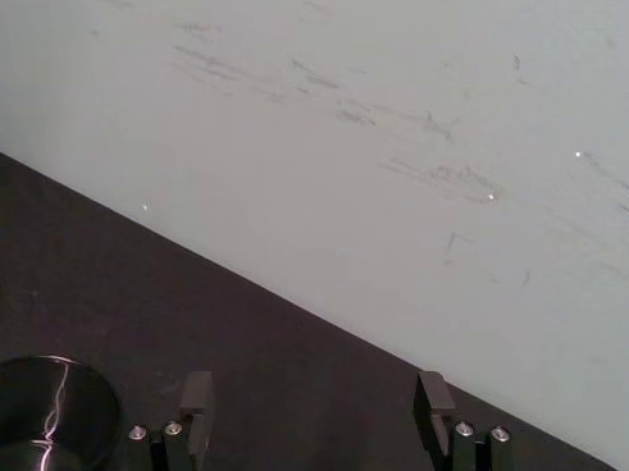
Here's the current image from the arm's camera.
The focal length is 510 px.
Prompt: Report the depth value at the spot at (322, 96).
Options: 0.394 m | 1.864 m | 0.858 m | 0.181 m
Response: 0.394 m

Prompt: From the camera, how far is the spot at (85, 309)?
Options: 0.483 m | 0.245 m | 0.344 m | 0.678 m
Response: 0.344 m

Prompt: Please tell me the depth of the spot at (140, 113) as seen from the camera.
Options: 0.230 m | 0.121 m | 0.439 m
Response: 0.439 m

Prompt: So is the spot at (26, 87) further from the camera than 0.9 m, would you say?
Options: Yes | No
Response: No

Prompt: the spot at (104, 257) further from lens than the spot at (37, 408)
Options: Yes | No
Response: Yes

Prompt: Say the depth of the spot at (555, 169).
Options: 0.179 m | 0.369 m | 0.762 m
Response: 0.369 m

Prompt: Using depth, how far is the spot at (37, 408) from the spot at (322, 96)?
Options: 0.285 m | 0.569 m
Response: 0.285 m

